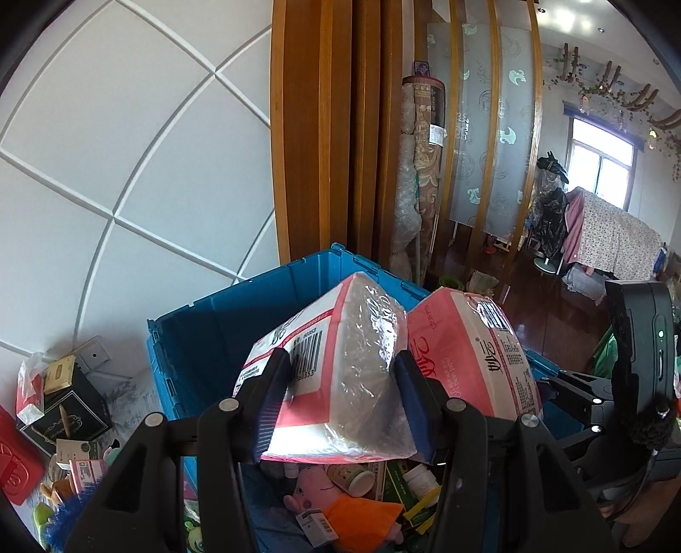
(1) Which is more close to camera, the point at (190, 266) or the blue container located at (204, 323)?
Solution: the blue container located at (204, 323)
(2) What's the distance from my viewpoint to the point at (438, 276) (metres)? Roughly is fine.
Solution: 1.49 metres
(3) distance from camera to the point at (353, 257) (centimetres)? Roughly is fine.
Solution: 51 centimetres
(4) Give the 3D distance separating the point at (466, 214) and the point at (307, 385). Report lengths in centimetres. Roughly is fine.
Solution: 143 centimetres
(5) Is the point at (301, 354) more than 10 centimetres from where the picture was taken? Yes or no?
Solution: yes
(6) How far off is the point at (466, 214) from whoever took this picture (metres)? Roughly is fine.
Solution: 1.27 metres
